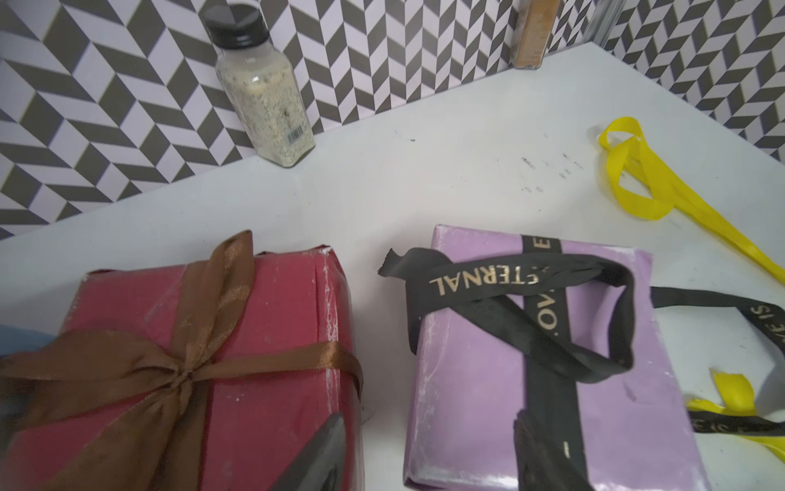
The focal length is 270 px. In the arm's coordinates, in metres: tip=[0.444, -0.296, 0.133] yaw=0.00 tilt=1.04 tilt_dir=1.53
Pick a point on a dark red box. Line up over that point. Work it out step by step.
Dark red box: at (268, 413)
Where the gripper would land: (406, 422)
Offset right in the image ≈ -0.063 m
Offset up in the image ≈ 0.003 m
Image right, in the arm's axes = (cos(yaw), sin(yaw)) = (cos(0.00), sin(0.00)) = (1.000, 0.000)
Image up, in the arm's axes = (-sin(yaw), cos(yaw)) = (0.000, 1.000)
Move = offset right * image right + offset up * image up = -0.063 * (1.000, 0.000) + 0.003 * (0.000, 1.000) = (-0.063, 0.003) m
Goal = tip + move = (0.444, -0.296) + (-0.063, 0.003) = (0.381, -0.293) m
Length of the move = sqrt((-0.063)^2 + 0.003^2) = 0.063 m
Already lined up (within 0.02 m)? 0.063 >= 0.02, so no
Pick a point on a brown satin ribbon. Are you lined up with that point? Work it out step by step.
Brown satin ribbon: at (94, 369)
Where the gripper would land: (406, 422)
Offset right in the image ≈ -0.139 m
Offset up in the image ≈ 0.019 m
Image right, in the arm's axes = (cos(yaw), sin(yaw)) = (cos(0.00), sin(0.00)) = (1.000, 0.000)
Image up, in the arm's axes = (-sin(yaw), cos(yaw)) = (0.000, 1.000)
Move = offset right * image right + offset up * image up = -0.139 * (1.000, 0.000) + 0.019 * (0.000, 1.000) = (-0.139, 0.019) m
Goal = tip + move = (0.444, -0.296) + (-0.139, 0.019) = (0.305, -0.277) m
Length of the move = sqrt((-0.139)^2 + 0.019^2) = 0.140 m
Lined up (within 0.02 m)? 0.140 >= 0.02, so no
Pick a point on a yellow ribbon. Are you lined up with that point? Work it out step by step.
Yellow ribbon: at (631, 156)
Where the gripper would land: (406, 422)
Offset right in the image ≈ 0.280 m
Offset up in the image ≈ 0.274 m
Image right, in the arm's axes = (cos(yaw), sin(yaw)) = (cos(0.00), sin(0.00)) = (1.000, 0.000)
Image up, in the arm's axes = (-sin(yaw), cos(yaw)) = (0.000, 1.000)
Move = offset right * image right + offset up * image up = 0.280 * (1.000, 0.000) + 0.274 * (0.000, 1.000) = (0.280, 0.274) m
Goal = tip + move = (0.444, -0.296) + (0.280, 0.274) = (0.724, -0.022) m
Length of the move = sqrt(0.280^2 + 0.274^2) = 0.392 m
Lined up (within 0.02 m)? 0.392 >= 0.02, so no
